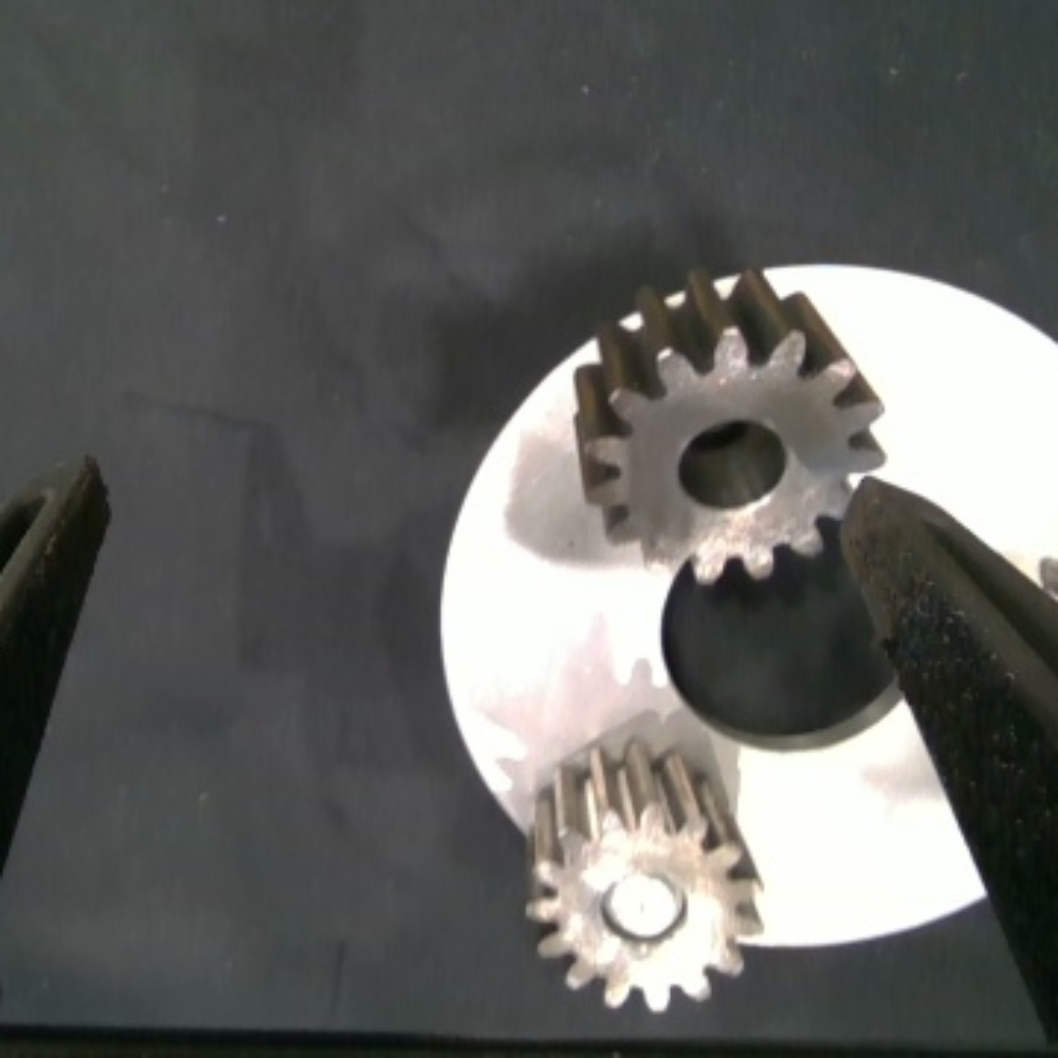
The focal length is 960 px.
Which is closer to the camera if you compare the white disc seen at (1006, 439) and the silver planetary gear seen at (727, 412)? the silver planetary gear
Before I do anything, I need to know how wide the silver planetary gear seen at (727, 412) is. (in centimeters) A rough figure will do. 4 cm
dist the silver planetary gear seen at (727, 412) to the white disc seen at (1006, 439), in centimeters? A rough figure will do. 7 cm
